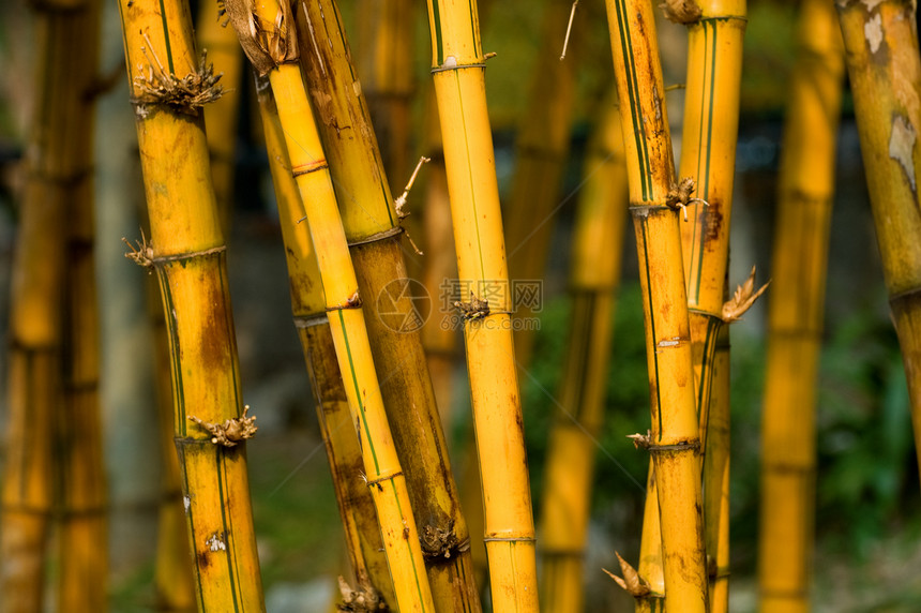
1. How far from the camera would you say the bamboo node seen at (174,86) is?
About 4.2 feet.
